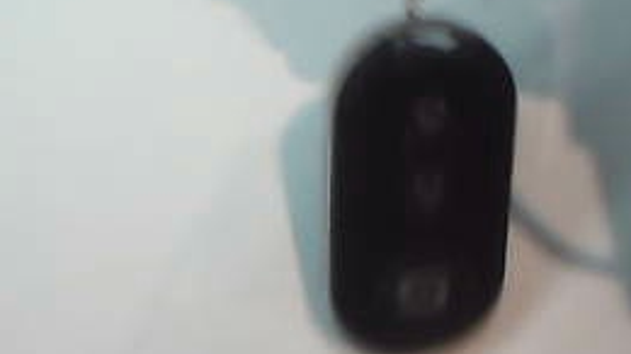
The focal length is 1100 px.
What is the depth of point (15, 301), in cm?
21.6
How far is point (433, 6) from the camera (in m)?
0.251
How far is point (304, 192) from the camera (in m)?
0.231
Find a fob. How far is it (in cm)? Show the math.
Location: (428, 98)
Endpoints: (330, 180), (507, 188)
Size in pixels = sqrt((507 - 330)^2 + (188 - 180)^2) = 177 px
True size: about 3.3 cm
Depth = focal length * true size / size in pixels = 1100 * 3.3 / 177 = 20.5 cm
